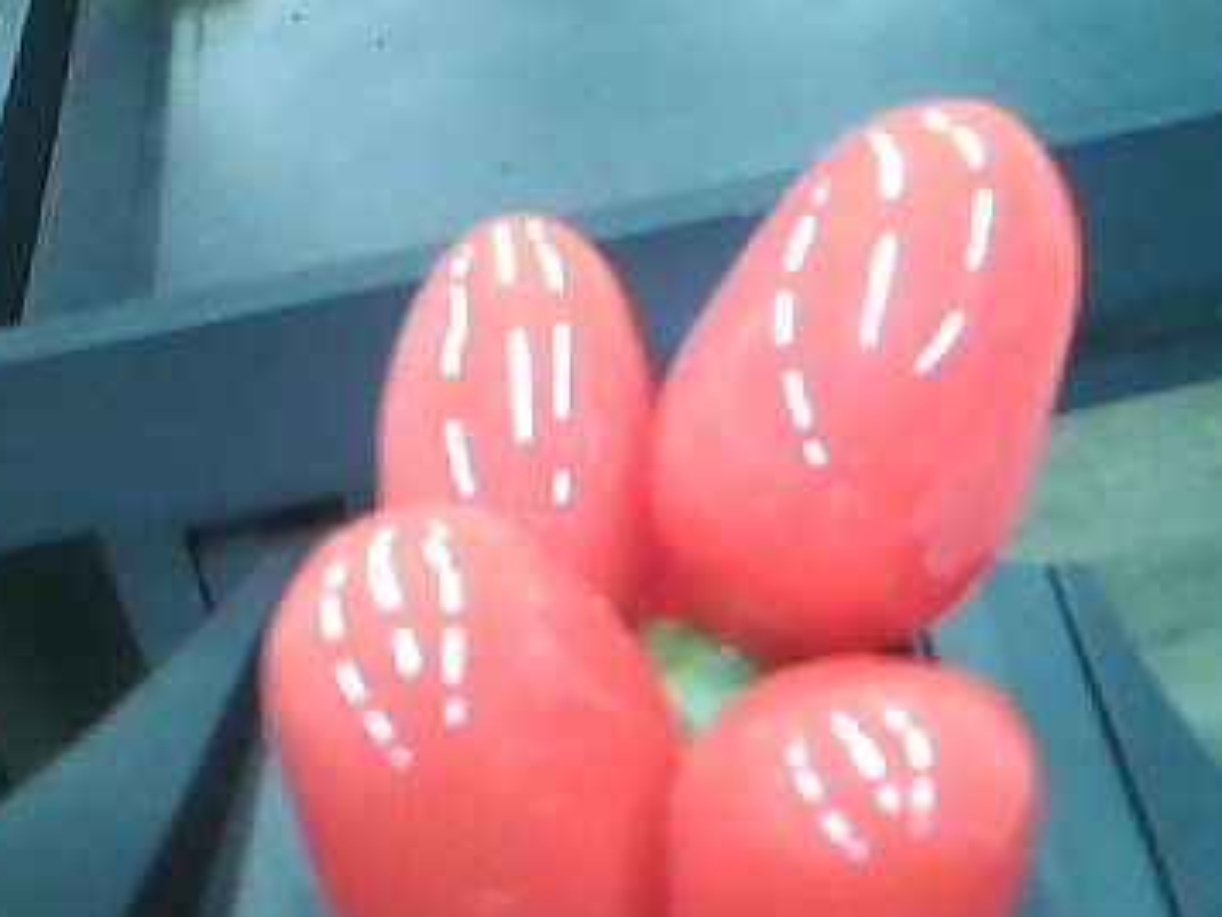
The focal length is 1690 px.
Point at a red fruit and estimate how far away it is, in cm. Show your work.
Location: (863, 386)
Opposite edges: (713, 299), (1035, 460)
Apparent span = sqrt((1035 - 713)^2 + (460 - 299)^2) = 360 px
Actual span: about 2.3 cm
Distance = focal length * actual span / apparent span = 1690 * 2.3 / 360 = 10.8 cm
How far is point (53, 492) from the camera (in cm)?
75.4
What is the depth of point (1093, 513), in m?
1.013
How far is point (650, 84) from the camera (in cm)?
101.9
